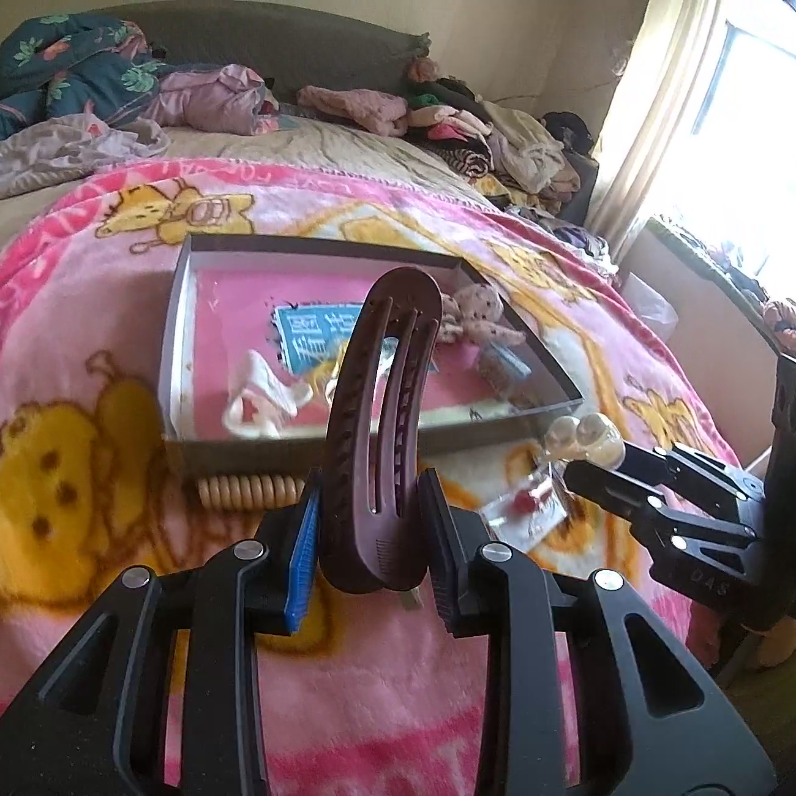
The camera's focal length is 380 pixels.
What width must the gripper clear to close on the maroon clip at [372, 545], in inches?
1.2 inches
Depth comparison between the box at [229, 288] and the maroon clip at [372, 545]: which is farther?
The box
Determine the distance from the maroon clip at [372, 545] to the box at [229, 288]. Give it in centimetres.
27.6 centimetres
